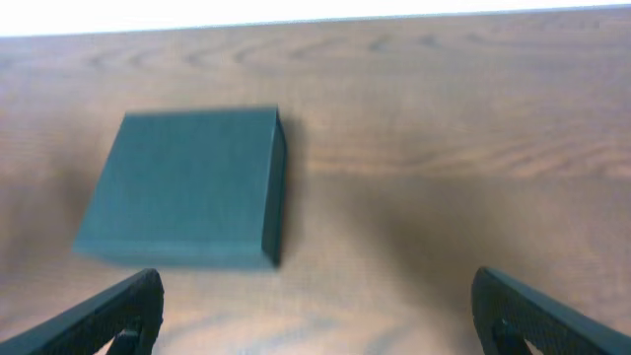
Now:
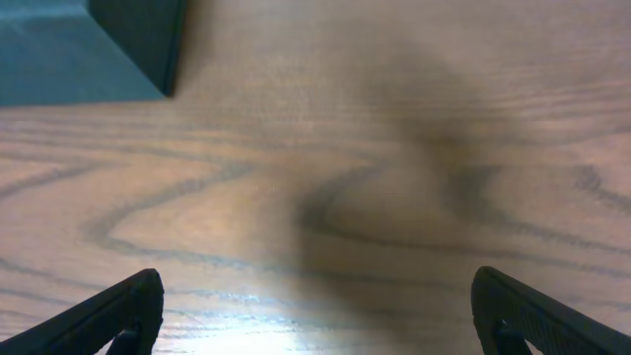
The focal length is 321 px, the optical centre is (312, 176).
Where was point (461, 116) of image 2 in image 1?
[463, 292]
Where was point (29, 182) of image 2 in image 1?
[192, 325]
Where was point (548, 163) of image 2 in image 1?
hidden
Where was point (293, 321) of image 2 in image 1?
out of view
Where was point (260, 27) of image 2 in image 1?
[333, 220]
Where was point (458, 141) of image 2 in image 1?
[462, 310]
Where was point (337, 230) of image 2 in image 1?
out of view
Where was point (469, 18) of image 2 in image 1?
[465, 220]
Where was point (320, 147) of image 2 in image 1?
[375, 310]
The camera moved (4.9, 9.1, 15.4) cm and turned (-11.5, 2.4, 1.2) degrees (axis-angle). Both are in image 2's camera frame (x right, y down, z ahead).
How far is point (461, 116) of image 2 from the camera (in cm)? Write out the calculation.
Match in image 1: (463, 292)
Lens distortion: small
Without the rotation = (463, 292) rotated by (11.5, -2.4, -1.2) degrees = (442, 219)
Shift in y = 219 - 116 = 103 px
Pixels from centre = 219 - 176 = 43 px
Depth = (focal length * move down - pixels from centre * move ahead) / shift = (321 * 9.1 - 43 * 15.4) / 103 = (2921.1 - 662.2) / 103 = 2258.9 / 103 = 21.9 cm
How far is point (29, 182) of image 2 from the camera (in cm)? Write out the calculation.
Match in image 1: (192, 325)
Lens distortion: small
Without the rotation = (192, 325) rotated by (11.5, -2.4, -1.2) degrees = (188, 257)
Shift in x = 188 - 29 = 159 px
Pixels from centre = 188 - 312 = -124 px
Depth = (focal length * move right - pixels from centre * move ahead) / shift = (321 * 4.9 - (-124) * 15.4) / 159 = (1572.9 - (-1909.6)) / 159 = 3482.5 / 159 = 21.9 cm
